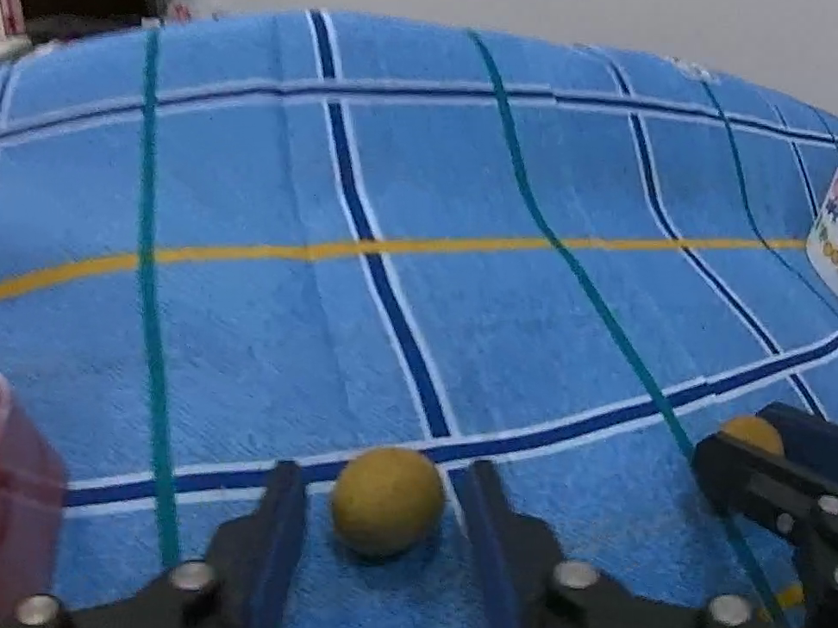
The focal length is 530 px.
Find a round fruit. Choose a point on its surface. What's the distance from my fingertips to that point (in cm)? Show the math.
Where the fingertips would meet: pixel (383, 480), depth ≈ 13.1 cm
Round fruit: pixel (388, 508), depth ≈ 10.8 cm
Ahead = object depth − fingertip depth = 10.8 − 13.1 = -2.3 cm
Right of the fingertips ≈ 0.1 cm
Down from the fingertips ≈ 0.0 cm
Distance = √(ahead² + right² + down²) = √((-2.3)² + 0.1² + 0.0²) = 2.3 cm
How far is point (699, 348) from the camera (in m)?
0.177
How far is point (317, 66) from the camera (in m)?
0.206
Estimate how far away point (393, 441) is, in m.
0.144
